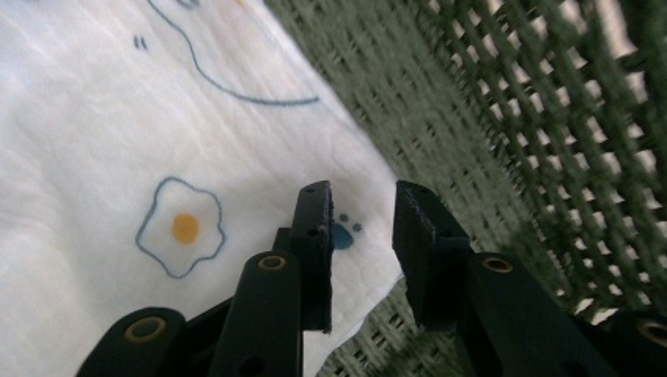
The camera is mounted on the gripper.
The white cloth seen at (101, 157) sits 0.101 metres from the camera.
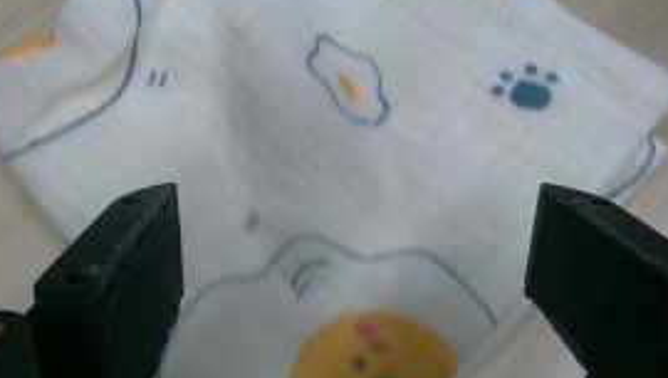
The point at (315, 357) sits 0.122 metres from the camera.
